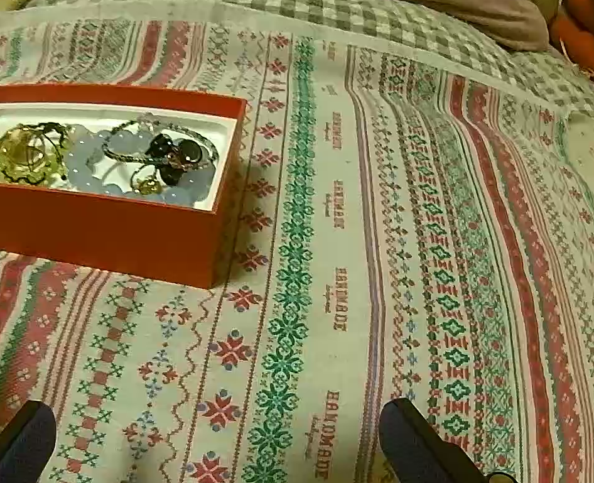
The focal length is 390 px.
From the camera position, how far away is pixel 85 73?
30.2 cm

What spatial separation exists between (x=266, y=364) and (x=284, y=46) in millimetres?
294

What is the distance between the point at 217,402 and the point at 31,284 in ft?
0.376

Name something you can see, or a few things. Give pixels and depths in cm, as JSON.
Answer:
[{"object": "patterned cloth", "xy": [341, 352], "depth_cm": 17.9}]

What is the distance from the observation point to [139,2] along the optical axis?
12.89 inches

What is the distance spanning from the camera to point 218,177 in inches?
7.19

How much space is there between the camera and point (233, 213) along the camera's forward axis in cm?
22.5

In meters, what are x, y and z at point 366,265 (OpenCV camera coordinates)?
(0.039, 0.013, 0.215)

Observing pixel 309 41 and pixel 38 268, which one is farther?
pixel 309 41

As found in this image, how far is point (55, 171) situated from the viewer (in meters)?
0.173

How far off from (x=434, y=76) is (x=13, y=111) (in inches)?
14.45

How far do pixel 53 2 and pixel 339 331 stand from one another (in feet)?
1.544

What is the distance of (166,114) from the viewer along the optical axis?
207 millimetres

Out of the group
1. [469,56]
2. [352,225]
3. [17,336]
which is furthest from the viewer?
[469,56]

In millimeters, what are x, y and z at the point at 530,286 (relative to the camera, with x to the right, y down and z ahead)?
(165, 25, 235)

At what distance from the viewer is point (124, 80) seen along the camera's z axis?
298 millimetres

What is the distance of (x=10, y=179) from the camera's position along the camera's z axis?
0.525 ft

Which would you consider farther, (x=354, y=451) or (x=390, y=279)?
(x=390, y=279)
